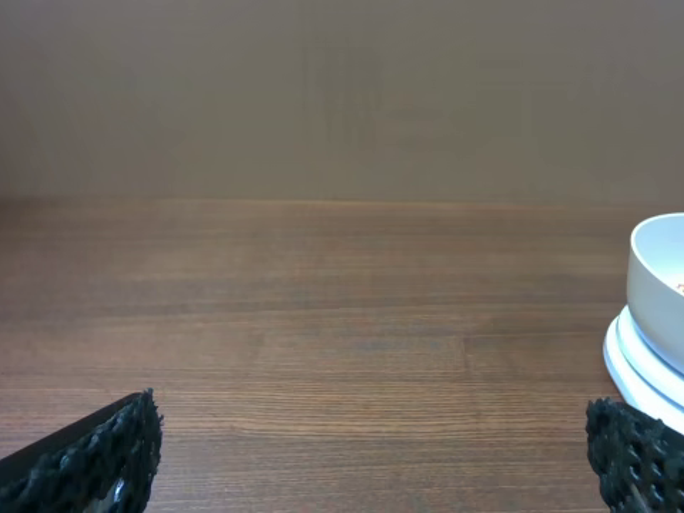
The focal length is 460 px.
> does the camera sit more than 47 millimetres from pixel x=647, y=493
Yes.
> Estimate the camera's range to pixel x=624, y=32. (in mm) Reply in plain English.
In this image, the depth of pixel x=624, y=32 is roughly 495 millimetres.
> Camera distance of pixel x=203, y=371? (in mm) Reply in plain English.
The z-distance from the camera to pixel x=203, y=371 is 353 millimetres.
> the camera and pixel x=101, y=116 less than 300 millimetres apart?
No.
